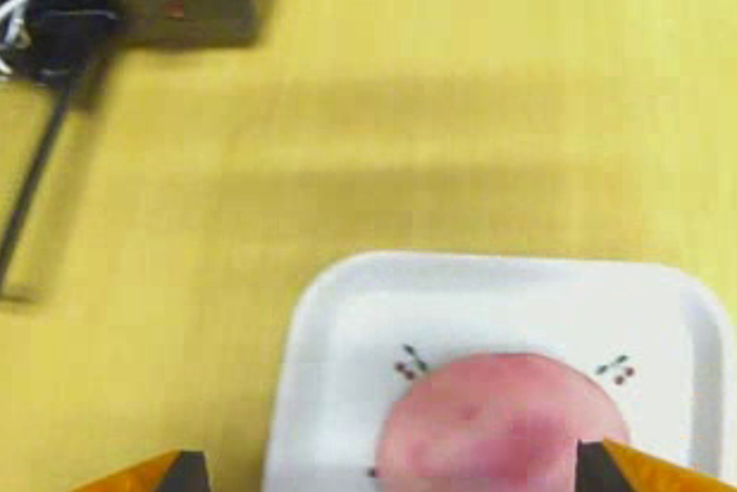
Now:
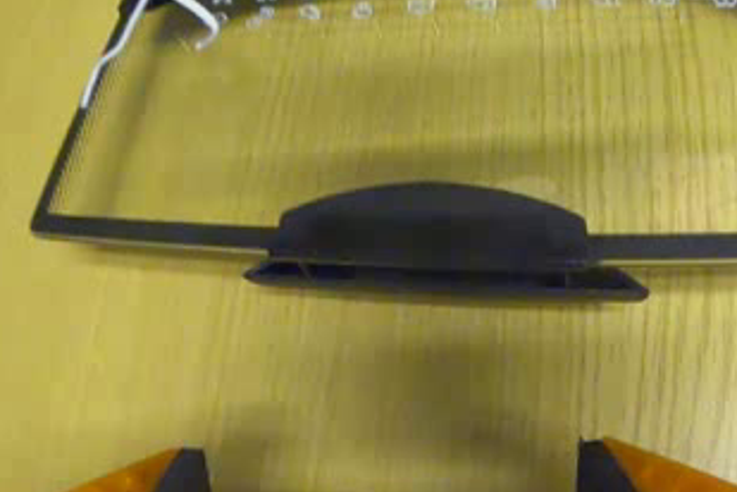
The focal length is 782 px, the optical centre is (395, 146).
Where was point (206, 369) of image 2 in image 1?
out of view
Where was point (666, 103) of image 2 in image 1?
out of view
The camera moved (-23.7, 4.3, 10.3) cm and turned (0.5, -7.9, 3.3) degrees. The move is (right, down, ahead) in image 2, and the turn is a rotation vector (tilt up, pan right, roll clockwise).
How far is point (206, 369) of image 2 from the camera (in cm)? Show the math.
Match in image 1: out of view, so can't triangulate
Depth: about 24.9 cm
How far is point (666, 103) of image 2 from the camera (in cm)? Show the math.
Match in image 1: out of view, so can't triangulate
Depth: about 25.4 cm
